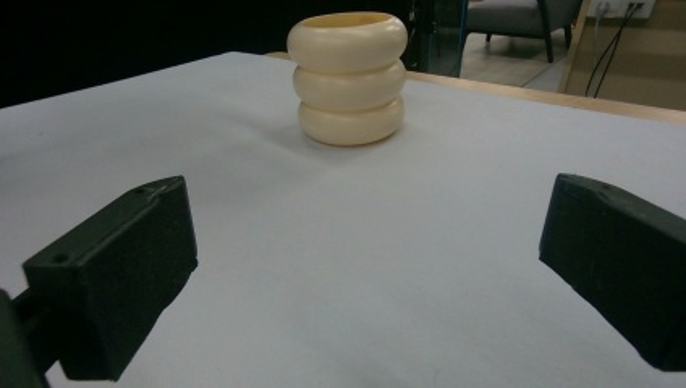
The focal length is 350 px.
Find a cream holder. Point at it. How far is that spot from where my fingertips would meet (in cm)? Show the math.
Where the fingertips would meet: at (370, 214), depth ≈ 11.2 cm
Cream holder: at (347, 46), depth ≈ 26.7 cm
Forward = object depth − fingertip depth = 26.7 − 11.2 = 15.5 cm
Right of the fingertips ≈ -0.5 cm
Down from the fingertips ≈ -11.9 cm
Straight-line distance = √(forward² + right² + down²) = √(15.5² + (-0.5)² + (-11.9)²) = 19.5 cm
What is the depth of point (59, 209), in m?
0.27
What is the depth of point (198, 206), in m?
0.26
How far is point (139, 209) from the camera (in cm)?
7.1
